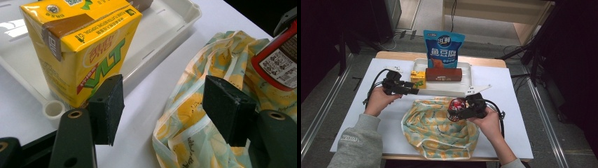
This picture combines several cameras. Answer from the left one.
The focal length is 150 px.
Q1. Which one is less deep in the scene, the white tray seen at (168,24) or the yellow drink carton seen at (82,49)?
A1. the yellow drink carton

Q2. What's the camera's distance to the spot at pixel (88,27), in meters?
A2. around 0.09 meters

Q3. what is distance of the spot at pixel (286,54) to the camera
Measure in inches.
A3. around 7 inches

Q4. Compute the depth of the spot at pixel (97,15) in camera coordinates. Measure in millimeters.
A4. around 99 millimeters

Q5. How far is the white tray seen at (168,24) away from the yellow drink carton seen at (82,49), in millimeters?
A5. around 255 millimeters

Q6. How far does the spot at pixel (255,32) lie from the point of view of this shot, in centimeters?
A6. around 43 centimeters

